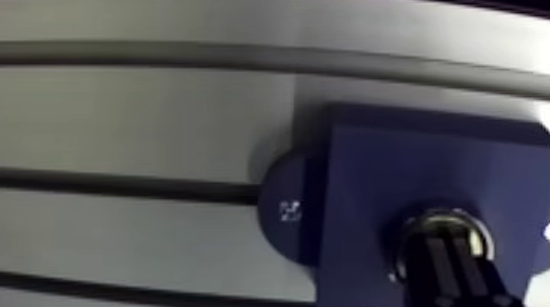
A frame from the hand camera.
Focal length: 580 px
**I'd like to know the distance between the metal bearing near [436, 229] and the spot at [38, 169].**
~15cm.

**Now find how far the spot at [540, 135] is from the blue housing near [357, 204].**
~6cm.

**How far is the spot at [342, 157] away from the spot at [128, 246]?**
~10cm.

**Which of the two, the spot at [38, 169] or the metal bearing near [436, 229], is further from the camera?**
The spot at [38, 169].

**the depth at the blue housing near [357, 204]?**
~18cm.

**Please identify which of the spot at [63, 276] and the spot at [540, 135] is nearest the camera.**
The spot at [540, 135].

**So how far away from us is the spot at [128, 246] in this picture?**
~22cm.

